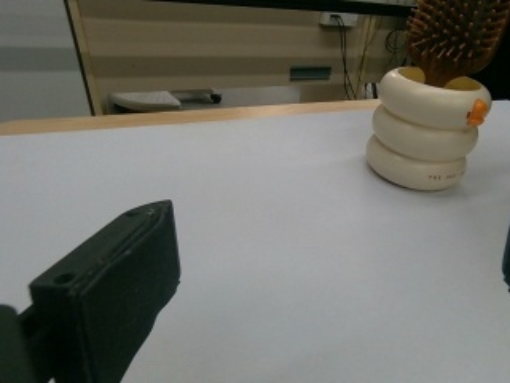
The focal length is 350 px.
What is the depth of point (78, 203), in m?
0.266
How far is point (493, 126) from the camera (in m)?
0.519
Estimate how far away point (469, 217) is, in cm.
30.8
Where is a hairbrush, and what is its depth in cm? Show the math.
Pixel: (455, 27)
Opposite edges: (407, 43), (498, 43)
Apparent span = 498 − 407 = 91 px
True span ≈ 7.7 cm
Distance from the camera = focal length × true span ÷ apparent span = 350 × 7.7 ÷ 91 = 29.6 cm
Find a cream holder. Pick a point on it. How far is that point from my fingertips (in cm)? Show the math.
Where the fingertips would meet: pixel (334, 214), depth ≈ 11.4 cm
Cream holder: pixel (427, 117), depth ≈ 29.3 cm
Forward = object depth − fingertip depth = 29.3 − 11.4 = 17.9 cm
Right of the fingertips ≈ 9.5 cm
Down from the fingertips ≈ -7.1 cm
Distance = √(forward² + right² + down²) = √(17.9² + 9.5² + (-7.1)²) = 21.5 cm
